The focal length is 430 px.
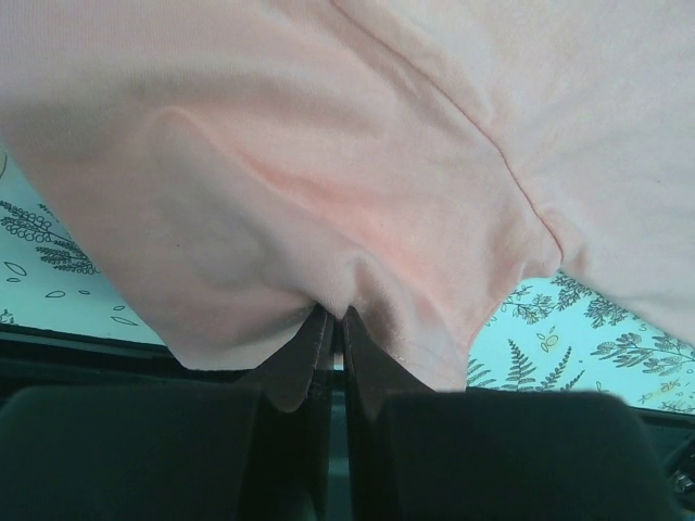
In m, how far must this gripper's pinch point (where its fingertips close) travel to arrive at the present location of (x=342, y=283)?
0.016

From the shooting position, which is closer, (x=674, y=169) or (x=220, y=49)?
(x=220, y=49)

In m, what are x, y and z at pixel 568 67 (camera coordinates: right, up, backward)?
(0.079, 0.068, -0.145)

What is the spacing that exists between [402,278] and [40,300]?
132 mm

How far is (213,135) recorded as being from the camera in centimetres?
12.8

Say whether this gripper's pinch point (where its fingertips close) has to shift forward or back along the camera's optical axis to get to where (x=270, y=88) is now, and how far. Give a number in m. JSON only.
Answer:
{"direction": "back", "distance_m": 0.024}

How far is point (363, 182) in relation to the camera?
152 mm

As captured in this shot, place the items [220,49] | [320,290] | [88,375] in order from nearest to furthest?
[220,49] → [320,290] → [88,375]

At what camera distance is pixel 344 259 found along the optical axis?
0.142 m

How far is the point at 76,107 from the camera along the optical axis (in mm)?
115

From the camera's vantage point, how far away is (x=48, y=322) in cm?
15.0

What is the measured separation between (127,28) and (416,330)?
0.444 feet

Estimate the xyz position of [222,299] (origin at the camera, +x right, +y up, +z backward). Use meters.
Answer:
(-0.042, -0.012, -0.153)

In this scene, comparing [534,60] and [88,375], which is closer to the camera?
[534,60]

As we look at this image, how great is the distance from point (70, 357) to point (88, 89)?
101 millimetres

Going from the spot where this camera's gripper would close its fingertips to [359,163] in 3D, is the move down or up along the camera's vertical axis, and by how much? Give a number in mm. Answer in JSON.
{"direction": "up", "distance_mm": 53}

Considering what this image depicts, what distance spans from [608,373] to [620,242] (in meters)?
0.104

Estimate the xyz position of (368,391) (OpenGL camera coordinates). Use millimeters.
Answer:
(5, -23, -77)

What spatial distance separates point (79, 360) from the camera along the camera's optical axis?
6.35 inches

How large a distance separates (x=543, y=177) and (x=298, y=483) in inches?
5.82

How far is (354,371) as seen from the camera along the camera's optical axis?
8.8cm

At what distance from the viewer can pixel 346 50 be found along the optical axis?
0.127m

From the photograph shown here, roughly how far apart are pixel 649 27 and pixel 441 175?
0.085 metres

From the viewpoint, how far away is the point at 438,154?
152mm

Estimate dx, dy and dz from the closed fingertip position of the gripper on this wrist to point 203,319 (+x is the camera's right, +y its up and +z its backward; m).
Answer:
(-0.048, -0.002, -0.005)

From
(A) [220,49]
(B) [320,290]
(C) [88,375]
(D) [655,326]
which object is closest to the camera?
(A) [220,49]
